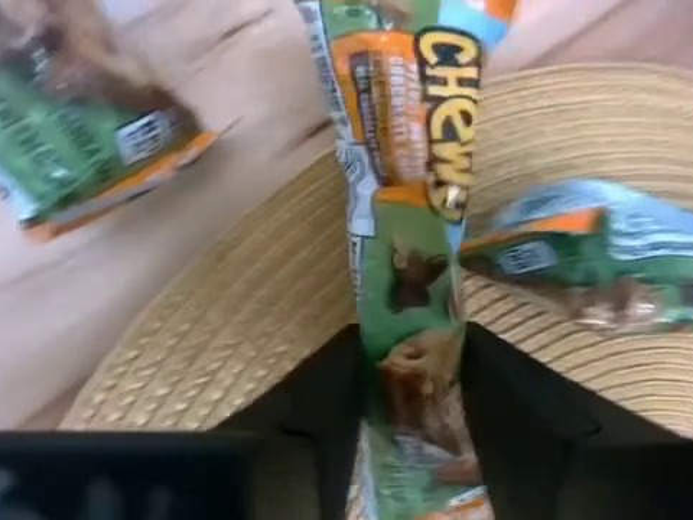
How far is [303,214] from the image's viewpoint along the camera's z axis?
110 millimetres

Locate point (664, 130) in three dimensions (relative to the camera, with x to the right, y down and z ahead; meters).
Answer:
(0.095, -0.039, 0.134)

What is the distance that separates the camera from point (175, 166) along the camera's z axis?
0.09m

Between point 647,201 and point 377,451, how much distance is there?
3.48 inches

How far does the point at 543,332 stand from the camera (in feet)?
0.43

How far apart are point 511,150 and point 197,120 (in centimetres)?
7.8

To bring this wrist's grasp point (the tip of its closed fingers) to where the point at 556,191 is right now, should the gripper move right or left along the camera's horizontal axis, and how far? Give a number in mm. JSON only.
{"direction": "right", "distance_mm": 36}

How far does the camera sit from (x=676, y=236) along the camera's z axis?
0.344ft

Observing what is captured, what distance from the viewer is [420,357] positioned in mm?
88

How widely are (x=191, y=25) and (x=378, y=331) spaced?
0.07m

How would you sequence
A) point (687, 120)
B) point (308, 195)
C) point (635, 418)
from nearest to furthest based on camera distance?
1. point (635, 418)
2. point (308, 195)
3. point (687, 120)

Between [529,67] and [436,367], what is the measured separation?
0.08m

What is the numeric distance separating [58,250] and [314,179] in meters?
0.06

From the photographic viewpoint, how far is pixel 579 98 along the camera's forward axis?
0.410 feet

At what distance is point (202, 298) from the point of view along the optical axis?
0.11 m

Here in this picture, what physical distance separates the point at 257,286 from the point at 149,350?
0.03 meters

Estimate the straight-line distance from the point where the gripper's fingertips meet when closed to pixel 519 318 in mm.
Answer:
38

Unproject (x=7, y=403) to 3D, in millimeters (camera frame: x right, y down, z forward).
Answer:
(-70, 30, 100)

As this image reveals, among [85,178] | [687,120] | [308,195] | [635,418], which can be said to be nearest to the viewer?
[635,418]

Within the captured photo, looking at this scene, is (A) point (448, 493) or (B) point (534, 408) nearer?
(B) point (534, 408)

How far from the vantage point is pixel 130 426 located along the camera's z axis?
0.10 m

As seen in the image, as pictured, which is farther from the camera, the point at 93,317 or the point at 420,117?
the point at 93,317

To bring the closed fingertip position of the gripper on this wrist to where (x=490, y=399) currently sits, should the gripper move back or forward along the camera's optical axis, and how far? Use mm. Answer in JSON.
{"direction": "back", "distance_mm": 27}

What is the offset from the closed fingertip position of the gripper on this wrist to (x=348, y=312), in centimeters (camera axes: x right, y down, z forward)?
(-1.5, -0.7, 0.7)

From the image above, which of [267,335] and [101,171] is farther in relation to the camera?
[267,335]

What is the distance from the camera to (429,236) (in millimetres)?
82

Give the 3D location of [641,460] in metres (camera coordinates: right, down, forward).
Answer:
(0.029, 0.019, 0.043)
